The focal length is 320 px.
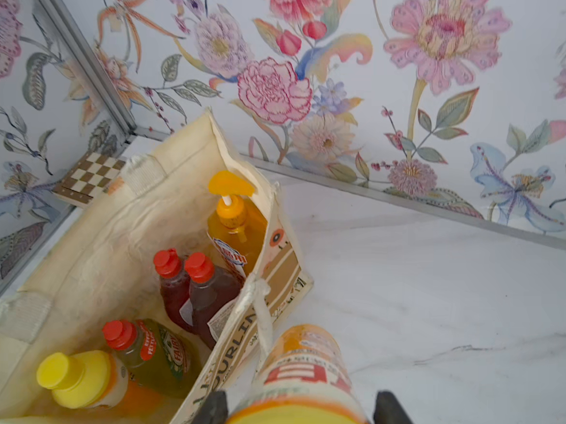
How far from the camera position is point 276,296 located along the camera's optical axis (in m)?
0.451

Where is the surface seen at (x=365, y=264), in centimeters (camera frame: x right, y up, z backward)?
(15.0, -8.8, -57.5)

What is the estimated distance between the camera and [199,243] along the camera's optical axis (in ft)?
1.533

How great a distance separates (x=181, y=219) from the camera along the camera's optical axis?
0.416 metres

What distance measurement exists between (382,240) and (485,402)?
0.914 feet

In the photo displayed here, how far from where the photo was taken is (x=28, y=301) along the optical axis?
0.294 meters

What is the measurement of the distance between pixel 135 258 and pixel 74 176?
0.473 metres

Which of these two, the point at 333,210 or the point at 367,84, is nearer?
the point at 367,84

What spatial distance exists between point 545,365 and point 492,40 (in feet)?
1.421

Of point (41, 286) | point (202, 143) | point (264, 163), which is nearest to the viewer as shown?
point (41, 286)

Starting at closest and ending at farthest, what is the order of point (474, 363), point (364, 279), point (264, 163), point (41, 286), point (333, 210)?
point (41, 286) < point (474, 363) < point (364, 279) < point (333, 210) < point (264, 163)

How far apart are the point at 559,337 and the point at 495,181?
253mm

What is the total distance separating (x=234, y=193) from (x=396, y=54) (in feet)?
1.029

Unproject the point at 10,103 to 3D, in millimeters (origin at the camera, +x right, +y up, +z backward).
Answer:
(-518, 190, -656)

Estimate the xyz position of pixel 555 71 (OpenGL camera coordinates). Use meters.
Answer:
(0.350, 0.167, -0.406)

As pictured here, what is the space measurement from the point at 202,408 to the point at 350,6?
0.499 m

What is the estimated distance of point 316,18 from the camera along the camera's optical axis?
19.15 inches

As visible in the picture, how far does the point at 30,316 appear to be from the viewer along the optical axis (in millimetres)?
293

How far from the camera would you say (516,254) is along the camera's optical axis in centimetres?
54.6

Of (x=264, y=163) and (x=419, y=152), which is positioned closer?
(x=419, y=152)

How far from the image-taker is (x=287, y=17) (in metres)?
0.504

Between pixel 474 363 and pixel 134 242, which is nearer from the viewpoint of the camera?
pixel 134 242

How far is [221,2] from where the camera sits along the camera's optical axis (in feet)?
1.741
